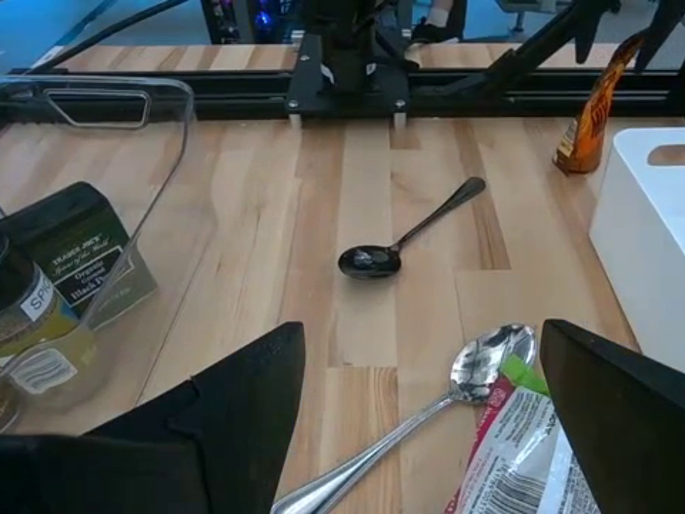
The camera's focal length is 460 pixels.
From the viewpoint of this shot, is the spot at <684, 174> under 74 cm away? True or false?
True
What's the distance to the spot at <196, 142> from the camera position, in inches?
Along the camera's viewing axis, the spot at <196, 142> is 18.8 in out.
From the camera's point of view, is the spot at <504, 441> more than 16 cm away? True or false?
True
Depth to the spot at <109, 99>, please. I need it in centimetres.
Seen from the camera, the spot at <109, 99> lies at a depth of 51.0 cm.
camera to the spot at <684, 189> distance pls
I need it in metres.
The distance between the lens and the spot at <684, 189> is 0.331 m.
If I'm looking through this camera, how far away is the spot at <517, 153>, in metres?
The camera sees the spot at <517, 153> at a depth of 0.432 m.
